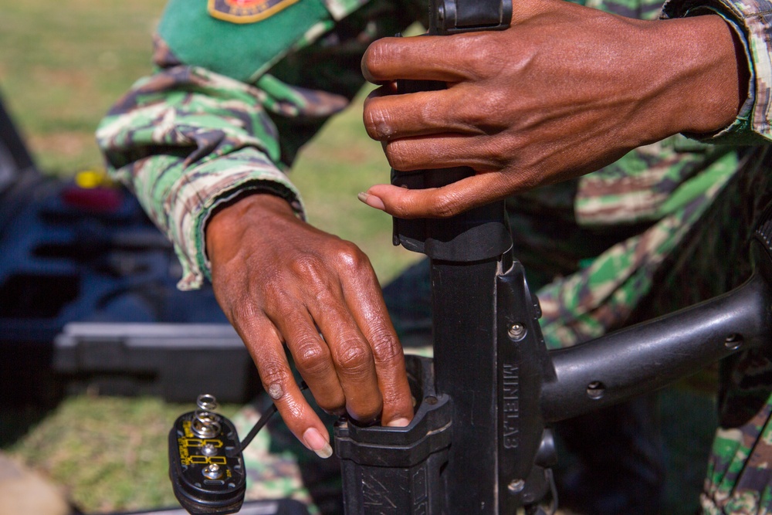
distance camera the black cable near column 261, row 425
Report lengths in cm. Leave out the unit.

92.0

